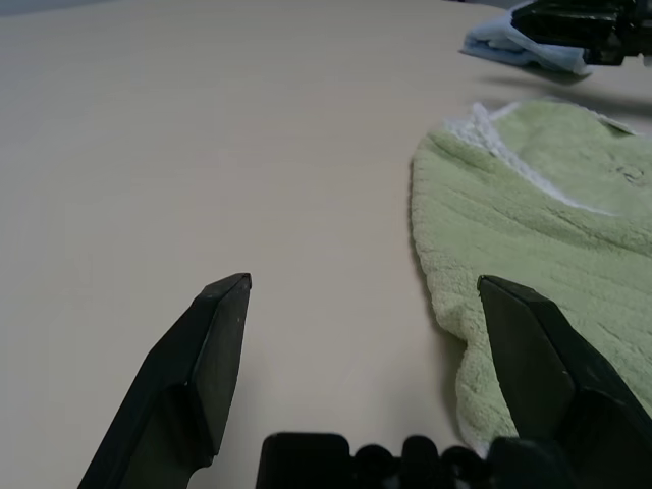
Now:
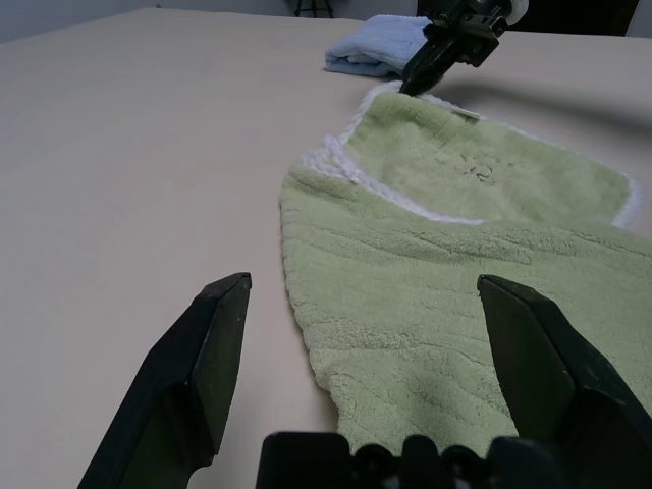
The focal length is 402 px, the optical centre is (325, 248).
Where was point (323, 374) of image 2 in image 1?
[448, 313]
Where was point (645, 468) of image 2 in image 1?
on the gripper
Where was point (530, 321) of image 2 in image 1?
on the gripper
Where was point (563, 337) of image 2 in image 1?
on the gripper
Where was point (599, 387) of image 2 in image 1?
on the gripper
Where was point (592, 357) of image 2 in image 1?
on the gripper
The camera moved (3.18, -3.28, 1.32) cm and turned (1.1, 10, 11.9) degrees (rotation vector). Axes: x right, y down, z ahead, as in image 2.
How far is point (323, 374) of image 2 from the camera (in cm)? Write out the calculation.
In image 1: (448, 313)
Lens distortion: small
With the camera's turn undone = (448, 313) rotated by (-1.1, -10, -11.9) degrees = (386, 299)
Parallax in y = 299 − 374 = -75 px
Pixels from centre = 299 − 248 = 51 px
Depth = (focal length × move down − pixels from centre × move ahead) ÷ parallax = (402 × (-3.28) − 51 × 1.32) ÷ (-75) = (-1318.56 − 67.32) ÷ (-75) = -1385.88 ÷ (-75) = 18.5 cm
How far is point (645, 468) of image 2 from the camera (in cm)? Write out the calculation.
In image 1: it moves with the camera, so can't triangulate
Depth by eye ≈ 6.2 cm
